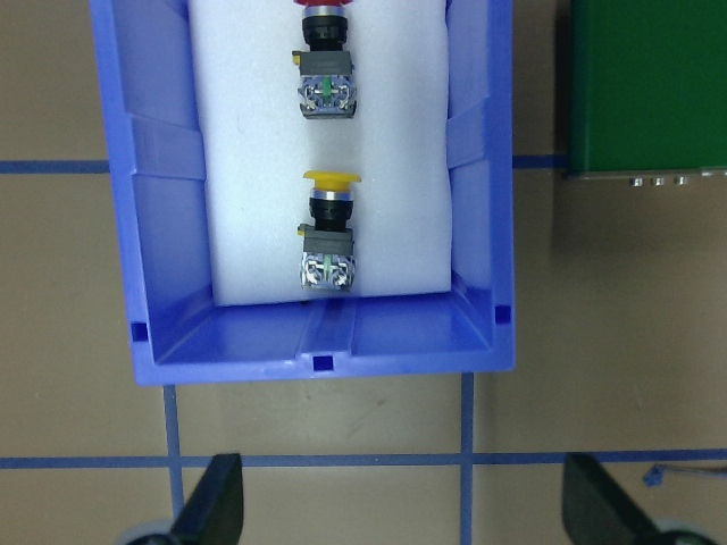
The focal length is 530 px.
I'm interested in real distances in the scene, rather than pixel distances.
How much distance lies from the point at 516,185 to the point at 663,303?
152 millimetres

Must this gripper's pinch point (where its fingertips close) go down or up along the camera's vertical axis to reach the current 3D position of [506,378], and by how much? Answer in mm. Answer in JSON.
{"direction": "down", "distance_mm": 26}

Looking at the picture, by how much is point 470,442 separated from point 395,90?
0.281 metres

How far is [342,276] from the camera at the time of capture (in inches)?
13.79

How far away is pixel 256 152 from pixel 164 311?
131 mm

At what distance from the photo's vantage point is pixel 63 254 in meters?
0.404

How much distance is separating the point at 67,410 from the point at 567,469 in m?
0.412

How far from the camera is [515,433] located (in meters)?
0.430

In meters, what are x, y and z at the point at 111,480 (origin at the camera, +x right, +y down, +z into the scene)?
(-0.211, 0.171, 0.435)

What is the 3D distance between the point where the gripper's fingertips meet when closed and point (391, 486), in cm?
30.1

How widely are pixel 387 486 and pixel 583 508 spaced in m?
0.329

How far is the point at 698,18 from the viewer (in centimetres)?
31.6

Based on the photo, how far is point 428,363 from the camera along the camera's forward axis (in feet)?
0.919

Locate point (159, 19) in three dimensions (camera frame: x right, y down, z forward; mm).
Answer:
(-120, -148, 305)

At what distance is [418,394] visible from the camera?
42.5 centimetres

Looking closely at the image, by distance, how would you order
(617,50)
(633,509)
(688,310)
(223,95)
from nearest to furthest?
(633,509) < (617,50) < (223,95) < (688,310)

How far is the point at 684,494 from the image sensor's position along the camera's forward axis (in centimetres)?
43.9

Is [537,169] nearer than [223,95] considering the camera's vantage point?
No

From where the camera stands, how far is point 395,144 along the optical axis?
36.5 cm

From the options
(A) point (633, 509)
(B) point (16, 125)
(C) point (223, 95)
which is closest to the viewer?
(A) point (633, 509)

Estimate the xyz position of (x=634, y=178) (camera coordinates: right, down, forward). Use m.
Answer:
(0.169, -0.060, 0.331)

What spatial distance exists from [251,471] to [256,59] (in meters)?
0.318

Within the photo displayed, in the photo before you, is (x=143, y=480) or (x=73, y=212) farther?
(x=143, y=480)

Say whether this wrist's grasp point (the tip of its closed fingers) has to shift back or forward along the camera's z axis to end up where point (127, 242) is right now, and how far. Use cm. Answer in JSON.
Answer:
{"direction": "forward", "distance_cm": 11.0}

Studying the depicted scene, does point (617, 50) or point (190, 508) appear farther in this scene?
point (617, 50)

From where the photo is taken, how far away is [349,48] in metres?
0.355

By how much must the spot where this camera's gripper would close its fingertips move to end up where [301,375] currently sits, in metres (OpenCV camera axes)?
(-0.047, -0.003, 0.123)
